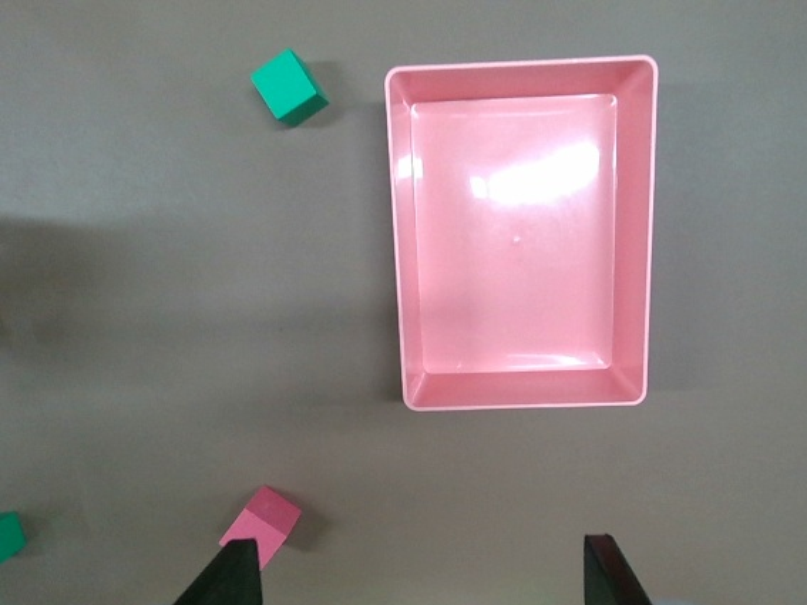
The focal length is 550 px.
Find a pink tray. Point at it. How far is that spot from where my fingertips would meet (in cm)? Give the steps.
Where the fingertips would meet: pixel (422, 544), depth: about 16.4 cm
Pink tray: pixel (523, 160), depth: about 58.9 cm
Ahead = object depth - fingertip depth = 58.9 - 16.4 = 42.5 cm
Right of the fingertips: about 8.0 cm
Down from the fingertips: about -25.7 cm
Distance = sqrt(ahead^2 + right^2 + down^2) = sqrt(42.5^2 + 8.0^2 + (-25.7)^2) = 50.3 cm
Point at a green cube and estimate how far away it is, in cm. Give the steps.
Location: (286, 84)
Edges: (266, 104), (311, 74)
Size in pixels = sqrt((311 - 266)^2 + (104 - 74)^2) = 54 px
Actual size: about 5.4 cm
Depth = focal length * actual size / size in pixels = 550 * 5.4 / 54 = 55.0 cm
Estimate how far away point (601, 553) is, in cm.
13.5
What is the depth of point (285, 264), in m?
0.62
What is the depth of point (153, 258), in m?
0.63
